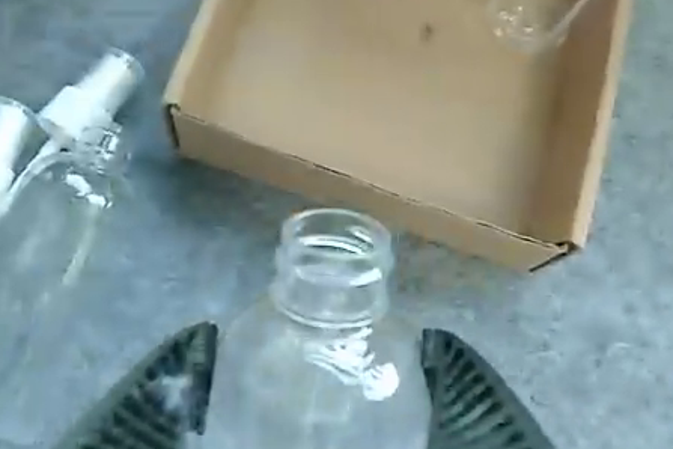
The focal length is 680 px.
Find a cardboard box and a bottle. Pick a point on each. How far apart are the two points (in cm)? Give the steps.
Cardboard box: pixel (380, 101), depth ~ 28.8 cm
Bottle: pixel (350, 354), depth ~ 10.9 cm
Gap in the image plane ~ 7.3 cm
Depth gap = 28.8 - 10.9 = 17.9 cm
Straight-line distance = sqrt(gap in the image plane**2 + depth gap**2) = sqrt(7.3**2 + 17.9**2) = 19.3 cm
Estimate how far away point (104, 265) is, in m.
0.254
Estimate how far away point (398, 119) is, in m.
0.287
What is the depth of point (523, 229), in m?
0.276
